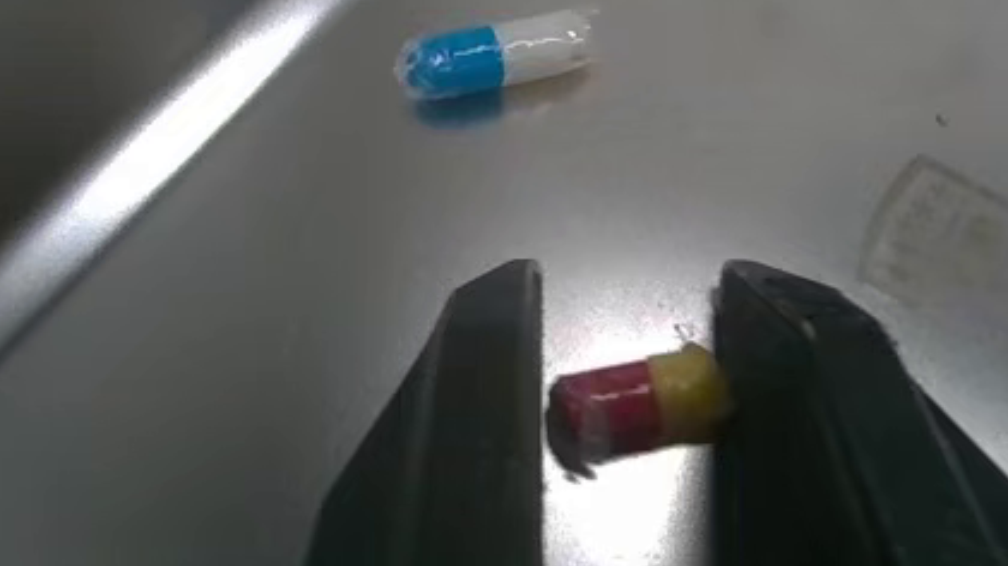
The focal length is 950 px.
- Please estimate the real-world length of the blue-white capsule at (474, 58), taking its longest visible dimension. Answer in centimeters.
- 2.4 cm
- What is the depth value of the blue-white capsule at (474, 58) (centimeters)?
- 11.2 cm
